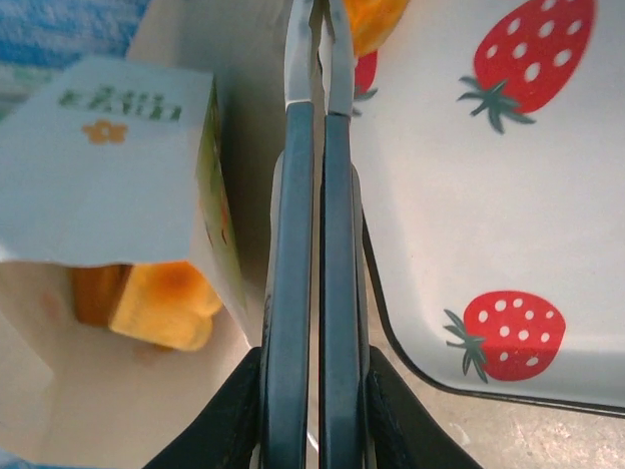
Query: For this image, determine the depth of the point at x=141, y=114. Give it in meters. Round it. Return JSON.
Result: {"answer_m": 0.26}
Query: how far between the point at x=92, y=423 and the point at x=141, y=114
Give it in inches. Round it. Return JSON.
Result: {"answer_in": 8}
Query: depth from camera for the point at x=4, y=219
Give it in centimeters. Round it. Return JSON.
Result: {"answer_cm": 17}
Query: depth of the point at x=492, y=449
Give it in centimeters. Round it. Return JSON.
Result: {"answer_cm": 22}
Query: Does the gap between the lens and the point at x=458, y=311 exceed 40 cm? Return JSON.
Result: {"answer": false}
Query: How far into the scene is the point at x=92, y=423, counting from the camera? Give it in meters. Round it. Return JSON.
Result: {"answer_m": 0.26}
